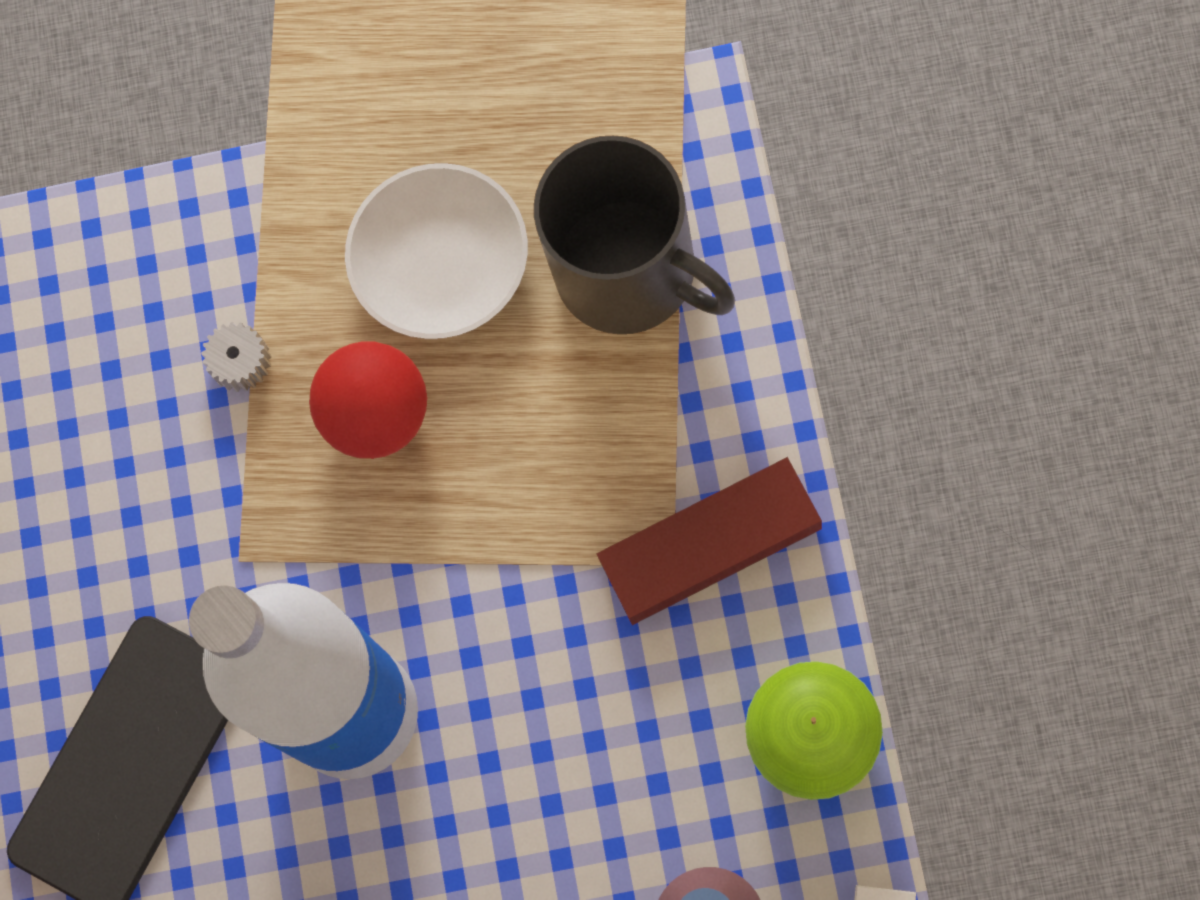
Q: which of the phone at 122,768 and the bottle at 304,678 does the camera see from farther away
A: The phone.
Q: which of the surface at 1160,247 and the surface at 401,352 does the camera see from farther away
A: The surface at 1160,247.
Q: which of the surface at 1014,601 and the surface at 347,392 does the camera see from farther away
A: The surface at 1014,601.
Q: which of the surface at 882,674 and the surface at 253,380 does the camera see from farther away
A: The surface at 882,674.
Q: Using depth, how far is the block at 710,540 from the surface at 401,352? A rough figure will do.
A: Around 0.2 metres.
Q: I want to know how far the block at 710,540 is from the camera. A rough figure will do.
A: Around 1.3 metres.
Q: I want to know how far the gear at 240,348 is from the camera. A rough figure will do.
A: Around 1.4 metres.
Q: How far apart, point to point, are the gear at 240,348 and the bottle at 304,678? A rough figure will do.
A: Around 0.3 metres.
